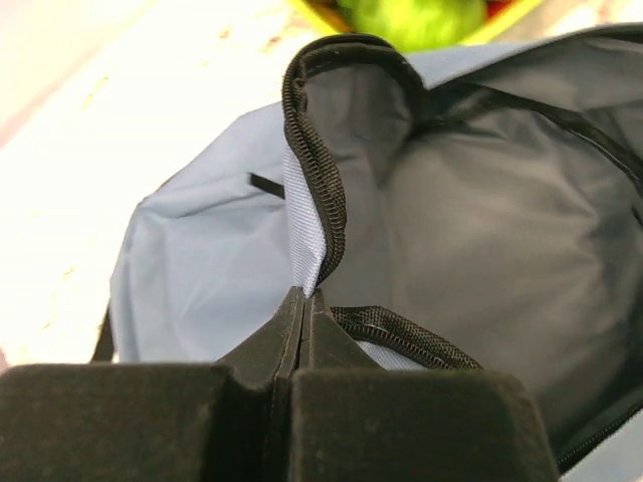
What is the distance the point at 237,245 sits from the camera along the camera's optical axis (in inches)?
11.59

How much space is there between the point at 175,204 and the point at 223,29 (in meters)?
0.224

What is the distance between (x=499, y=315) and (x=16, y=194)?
52.7 centimetres

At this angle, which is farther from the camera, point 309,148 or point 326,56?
point 326,56

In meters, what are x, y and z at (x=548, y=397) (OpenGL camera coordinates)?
(0.154, -0.104, -0.268)

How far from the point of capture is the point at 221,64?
413 mm

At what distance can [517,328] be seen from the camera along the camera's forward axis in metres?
0.282

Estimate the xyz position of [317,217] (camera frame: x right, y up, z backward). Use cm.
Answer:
(-0.2, 0.9, -13.0)

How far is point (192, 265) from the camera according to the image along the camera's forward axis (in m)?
0.305

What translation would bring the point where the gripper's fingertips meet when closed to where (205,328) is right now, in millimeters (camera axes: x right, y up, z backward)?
(-81, -42, -139)

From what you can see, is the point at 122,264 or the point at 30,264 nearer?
the point at 122,264

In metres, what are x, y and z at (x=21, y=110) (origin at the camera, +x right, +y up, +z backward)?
(-0.349, 0.156, -0.448)

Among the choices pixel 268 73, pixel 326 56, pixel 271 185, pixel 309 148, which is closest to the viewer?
pixel 309 148

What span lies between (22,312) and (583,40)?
1.843ft

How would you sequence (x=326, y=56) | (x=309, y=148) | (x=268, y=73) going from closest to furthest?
(x=309, y=148)
(x=326, y=56)
(x=268, y=73)

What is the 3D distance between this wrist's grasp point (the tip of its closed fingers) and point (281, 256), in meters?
0.133

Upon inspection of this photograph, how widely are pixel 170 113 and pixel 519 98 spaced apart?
0.338 meters

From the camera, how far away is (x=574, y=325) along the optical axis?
0.275 meters

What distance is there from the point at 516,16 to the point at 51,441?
342 millimetres

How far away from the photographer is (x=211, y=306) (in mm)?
289

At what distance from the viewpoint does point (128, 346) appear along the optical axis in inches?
11.93

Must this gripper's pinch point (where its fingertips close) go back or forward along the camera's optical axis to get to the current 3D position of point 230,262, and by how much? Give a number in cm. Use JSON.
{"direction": "forward", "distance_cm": 14.3}

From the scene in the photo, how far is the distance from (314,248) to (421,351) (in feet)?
0.177

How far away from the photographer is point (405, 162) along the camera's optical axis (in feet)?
1.026

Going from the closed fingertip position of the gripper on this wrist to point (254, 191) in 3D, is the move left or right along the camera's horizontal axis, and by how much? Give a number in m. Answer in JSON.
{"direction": "left", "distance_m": 0.046}

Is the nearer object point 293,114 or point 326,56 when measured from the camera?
point 293,114

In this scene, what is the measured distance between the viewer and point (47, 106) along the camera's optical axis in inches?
17.96
